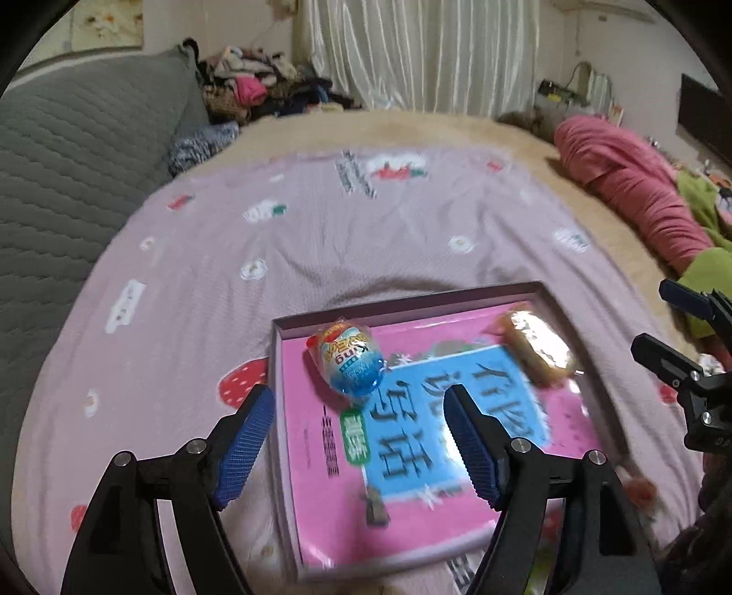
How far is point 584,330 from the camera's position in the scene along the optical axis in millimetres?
268

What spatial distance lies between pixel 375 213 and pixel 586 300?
0.33 m

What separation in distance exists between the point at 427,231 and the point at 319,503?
0.35 meters

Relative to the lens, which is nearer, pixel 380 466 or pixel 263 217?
pixel 380 466

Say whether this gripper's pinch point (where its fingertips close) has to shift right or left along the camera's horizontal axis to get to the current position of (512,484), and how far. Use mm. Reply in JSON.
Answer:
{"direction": "right", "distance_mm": 41}

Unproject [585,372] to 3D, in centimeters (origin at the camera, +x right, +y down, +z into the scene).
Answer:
(23.3, 6.1, 22.2)

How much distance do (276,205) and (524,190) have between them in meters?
0.49

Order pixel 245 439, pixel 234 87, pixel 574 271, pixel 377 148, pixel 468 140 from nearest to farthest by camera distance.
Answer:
pixel 245 439 → pixel 574 271 → pixel 377 148 → pixel 468 140 → pixel 234 87

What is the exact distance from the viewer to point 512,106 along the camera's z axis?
192.7 centimetres

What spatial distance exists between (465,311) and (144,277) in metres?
0.44

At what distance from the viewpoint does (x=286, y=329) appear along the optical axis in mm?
265

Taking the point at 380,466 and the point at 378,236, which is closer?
the point at 380,466

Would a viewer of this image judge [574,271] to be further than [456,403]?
Yes

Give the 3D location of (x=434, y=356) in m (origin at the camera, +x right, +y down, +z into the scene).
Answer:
(0.069, 0.041, 0.260)

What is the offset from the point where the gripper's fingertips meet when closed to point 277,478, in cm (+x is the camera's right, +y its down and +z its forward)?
(-6.1, 8.4, 4.3)

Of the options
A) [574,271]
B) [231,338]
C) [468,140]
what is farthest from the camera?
[468,140]

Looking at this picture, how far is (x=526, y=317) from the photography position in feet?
0.83

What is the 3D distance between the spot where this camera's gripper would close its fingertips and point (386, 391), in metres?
0.12

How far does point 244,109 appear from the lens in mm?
1051

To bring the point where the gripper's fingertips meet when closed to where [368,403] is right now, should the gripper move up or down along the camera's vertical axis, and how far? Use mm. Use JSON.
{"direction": "down", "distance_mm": 42}

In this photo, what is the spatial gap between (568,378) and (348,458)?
0.23 metres

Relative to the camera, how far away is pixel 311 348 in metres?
0.25

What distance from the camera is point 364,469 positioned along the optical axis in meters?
0.20

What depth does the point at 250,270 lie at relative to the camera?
33.1 cm

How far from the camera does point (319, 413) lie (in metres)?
0.23

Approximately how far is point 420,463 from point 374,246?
257 mm

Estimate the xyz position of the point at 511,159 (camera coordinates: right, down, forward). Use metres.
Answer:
(0.416, -0.426, 0.619)
